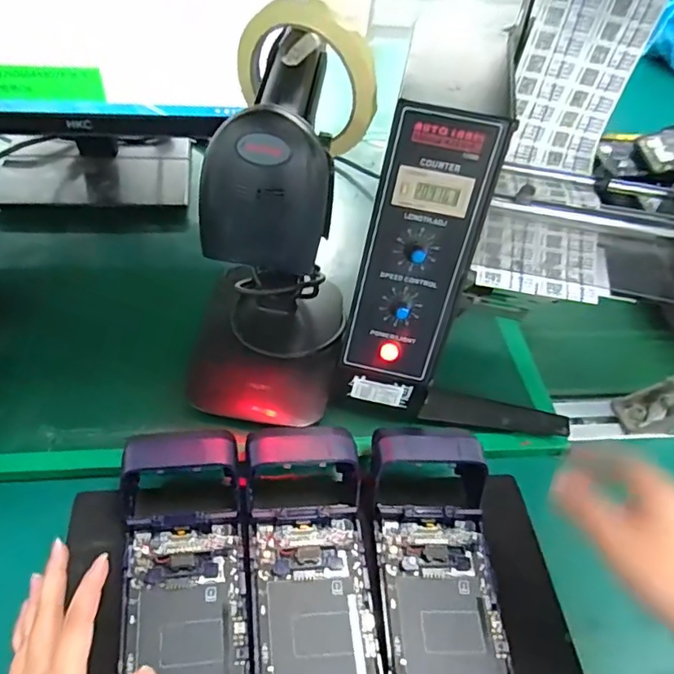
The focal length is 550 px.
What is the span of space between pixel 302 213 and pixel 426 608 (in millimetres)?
266

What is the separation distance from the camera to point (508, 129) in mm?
357

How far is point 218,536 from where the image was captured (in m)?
0.370

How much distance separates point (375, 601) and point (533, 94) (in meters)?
0.377

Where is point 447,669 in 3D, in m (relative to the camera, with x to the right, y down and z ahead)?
(0.070, 0.212, 0.336)

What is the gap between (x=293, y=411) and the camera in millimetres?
447

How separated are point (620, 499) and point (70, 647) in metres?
0.315

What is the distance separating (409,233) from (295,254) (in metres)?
0.106

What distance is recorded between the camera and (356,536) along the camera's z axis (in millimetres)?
385

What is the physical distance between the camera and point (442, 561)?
37.8 cm

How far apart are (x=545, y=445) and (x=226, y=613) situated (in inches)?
11.44

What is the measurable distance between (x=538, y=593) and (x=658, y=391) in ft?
0.749

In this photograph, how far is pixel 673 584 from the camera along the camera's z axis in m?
0.285

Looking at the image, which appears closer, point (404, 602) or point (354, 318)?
point (404, 602)

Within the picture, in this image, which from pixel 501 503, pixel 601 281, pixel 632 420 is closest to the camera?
pixel 601 281

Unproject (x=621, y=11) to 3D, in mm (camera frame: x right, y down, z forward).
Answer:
(188, -214, 415)

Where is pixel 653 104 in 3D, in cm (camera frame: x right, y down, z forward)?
(55.0, -40.0, 107.8)

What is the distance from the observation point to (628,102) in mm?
1086

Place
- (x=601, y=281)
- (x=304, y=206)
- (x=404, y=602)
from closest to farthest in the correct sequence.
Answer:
1. (x=304, y=206)
2. (x=404, y=602)
3. (x=601, y=281)

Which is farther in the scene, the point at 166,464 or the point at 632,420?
the point at 632,420

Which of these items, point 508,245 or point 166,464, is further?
point 508,245

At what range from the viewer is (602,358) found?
63.1cm

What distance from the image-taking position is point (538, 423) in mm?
469
